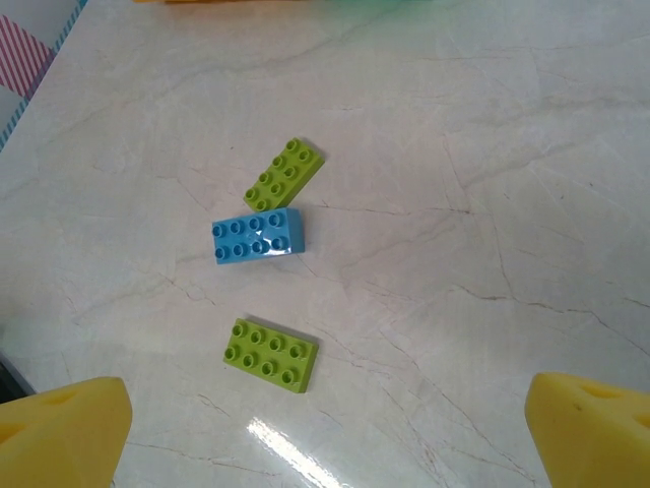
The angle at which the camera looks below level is 59°.
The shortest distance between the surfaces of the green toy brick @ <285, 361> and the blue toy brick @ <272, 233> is 40 millimetres.
